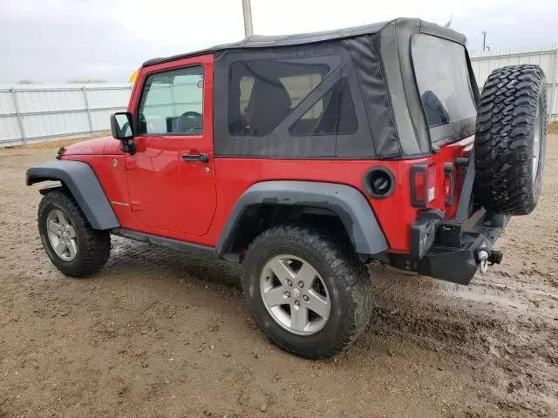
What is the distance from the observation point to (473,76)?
11.7ft

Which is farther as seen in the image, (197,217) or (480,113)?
(197,217)

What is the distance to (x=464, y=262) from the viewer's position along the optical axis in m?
2.42

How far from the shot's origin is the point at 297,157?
262cm

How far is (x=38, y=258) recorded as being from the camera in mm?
4910

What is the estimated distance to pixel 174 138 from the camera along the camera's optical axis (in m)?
3.25

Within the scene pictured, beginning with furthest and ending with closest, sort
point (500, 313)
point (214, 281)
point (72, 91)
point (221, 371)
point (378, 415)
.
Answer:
point (72, 91) → point (214, 281) → point (500, 313) → point (221, 371) → point (378, 415)

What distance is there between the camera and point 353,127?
8.02ft

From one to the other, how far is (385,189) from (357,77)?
0.64m

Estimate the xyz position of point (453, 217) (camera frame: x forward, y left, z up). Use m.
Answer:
(2.73, -1.10, -0.05)

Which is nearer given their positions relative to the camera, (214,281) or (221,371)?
(221,371)

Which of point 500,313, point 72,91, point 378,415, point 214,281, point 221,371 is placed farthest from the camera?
point 72,91

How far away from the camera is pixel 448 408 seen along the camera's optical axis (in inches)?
92.0

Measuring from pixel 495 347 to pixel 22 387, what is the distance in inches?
119

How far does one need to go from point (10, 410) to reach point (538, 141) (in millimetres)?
3706

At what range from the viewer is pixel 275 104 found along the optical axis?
108 inches

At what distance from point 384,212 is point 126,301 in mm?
2480

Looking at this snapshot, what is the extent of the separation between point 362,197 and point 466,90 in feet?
5.51

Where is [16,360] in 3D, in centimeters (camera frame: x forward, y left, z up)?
(295, 178, -103)

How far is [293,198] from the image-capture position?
8.43 ft

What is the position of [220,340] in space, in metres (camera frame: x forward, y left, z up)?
(3.09, 0.42, -0.94)

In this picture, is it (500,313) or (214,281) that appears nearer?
(500,313)

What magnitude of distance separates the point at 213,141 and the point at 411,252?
1.52 m
